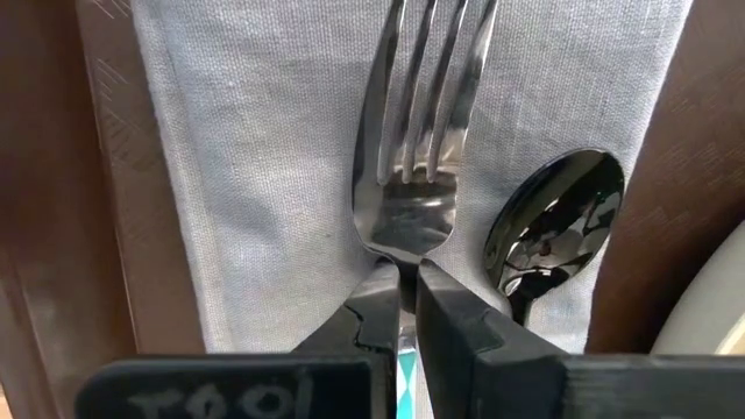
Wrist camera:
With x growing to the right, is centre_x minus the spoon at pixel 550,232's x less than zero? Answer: Yes.
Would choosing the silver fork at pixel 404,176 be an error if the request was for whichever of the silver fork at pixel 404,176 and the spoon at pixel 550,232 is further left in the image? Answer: No.
